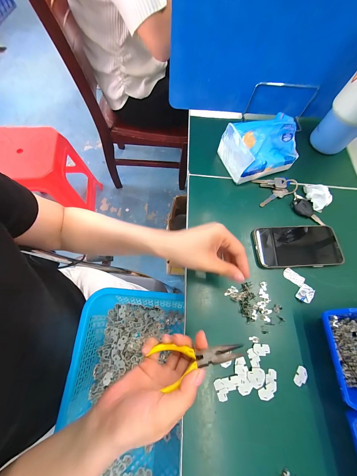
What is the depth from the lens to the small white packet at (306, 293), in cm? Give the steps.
Opposite edges: (311, 287), (301, 302)
True span across the view ≈ 3.0 cm
Span in pixels = √((311 − 301)² + (302 − 287)²) = 18 px
Focal length ≈ 190 px
Distance = focal length × true span / span in pixels = 190 × 3.0 / 18 = 31.7 cm
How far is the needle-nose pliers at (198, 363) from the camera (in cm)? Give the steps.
Opposite edges: (161, 392), (239, 353)
True span across the view ≈ 9.9 cm
Span in pixels = √((239 − 161)² + (392 − 353)²) = 87 px
Distance = focal length × true span / span in pixels = 190 × 9.9 / 87 = 21.6 cm
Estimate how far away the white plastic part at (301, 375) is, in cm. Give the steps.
Opposite edges: (304, 367), (297, 386)
True span across the view ≈ 3.0 cm
Span in pixels = √((304 − 297)² + (386 − 367)²) = 20 px
Distance = focal length × true span / span in pixels = 190 × 3.0 / 20 = 28.5 cm
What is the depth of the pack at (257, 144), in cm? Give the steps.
Opposite edges: (217, 153), (295, 137)
True span across the view ≈ 16.3 cm
Span in pixels = √((295 − 217)² + (153 − 137)²) = 80 px
Distance = focal length × true span / span in pixels = 190 × 16.3 / 80 = 38.7 cm
